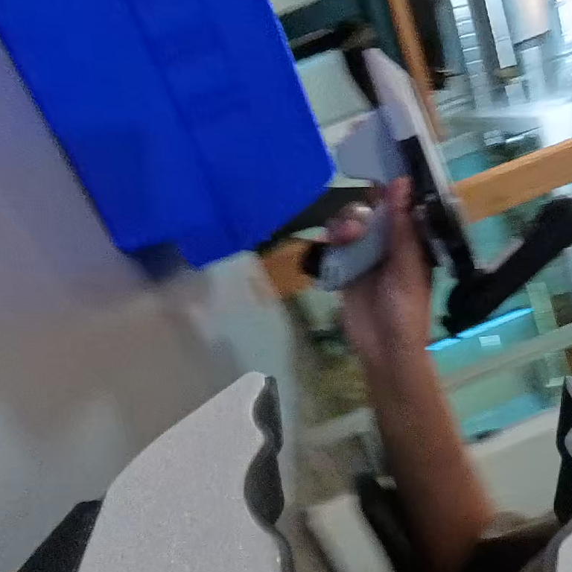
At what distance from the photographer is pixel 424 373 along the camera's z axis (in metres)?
0.44

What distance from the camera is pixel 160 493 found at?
0.307ft

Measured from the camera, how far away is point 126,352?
0.25m

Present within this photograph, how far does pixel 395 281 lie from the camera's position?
420mm

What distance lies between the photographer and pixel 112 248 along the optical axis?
0.971ft
